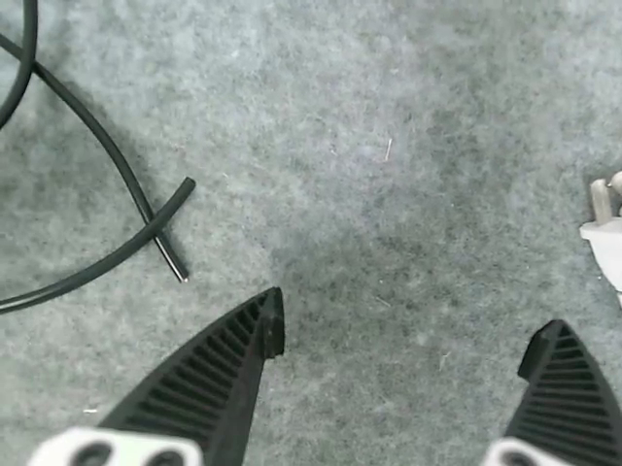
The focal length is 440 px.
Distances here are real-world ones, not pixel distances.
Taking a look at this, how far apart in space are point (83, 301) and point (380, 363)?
0.097m

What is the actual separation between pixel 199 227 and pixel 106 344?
4.6cm

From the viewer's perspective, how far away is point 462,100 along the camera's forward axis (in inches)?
5.97

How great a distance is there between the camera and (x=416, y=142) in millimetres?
150

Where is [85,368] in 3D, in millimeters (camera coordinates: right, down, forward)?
(-73, 42, 136)

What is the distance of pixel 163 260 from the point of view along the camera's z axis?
0.458 feet

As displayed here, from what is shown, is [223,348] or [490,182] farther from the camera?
[490,182]

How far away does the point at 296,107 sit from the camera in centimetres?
14.5

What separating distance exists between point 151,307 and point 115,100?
0.218 feet

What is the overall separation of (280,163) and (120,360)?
80 millimetres

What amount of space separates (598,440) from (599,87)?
5.12 inches

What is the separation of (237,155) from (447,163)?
7.1 centimetres

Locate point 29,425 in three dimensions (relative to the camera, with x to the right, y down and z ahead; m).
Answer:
(-0.089, 0.059, 0.133)

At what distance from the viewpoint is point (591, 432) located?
80 mm

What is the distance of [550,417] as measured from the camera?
8.4 centimetres

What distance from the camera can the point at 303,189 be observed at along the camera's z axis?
0.145m

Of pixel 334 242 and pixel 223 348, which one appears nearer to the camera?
pixel 223 348

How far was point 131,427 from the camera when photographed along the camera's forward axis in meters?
0.076

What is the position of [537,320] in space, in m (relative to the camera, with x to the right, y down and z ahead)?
(0.076, 0.030, 0.153)

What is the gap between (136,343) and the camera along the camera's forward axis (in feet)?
0.453
